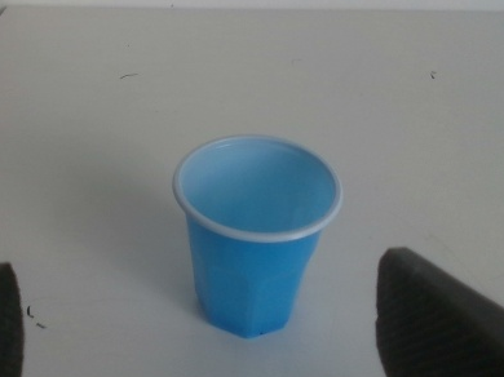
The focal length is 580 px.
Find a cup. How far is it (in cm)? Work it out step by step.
Position in the image: (257, 194)
Edge pixels: (202, 308), (280, 139)
Apparent size = sqrt((280 - 202)^2 + (308 - 139)^2) = 186 px
Real size: about 9.3 cm
Distance = focal length * real size / apparent size = 580 * 9.3 / 186 = 29.0 cm
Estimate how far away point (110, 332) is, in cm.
29.0
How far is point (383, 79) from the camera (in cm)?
50.9
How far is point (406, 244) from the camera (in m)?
0.340
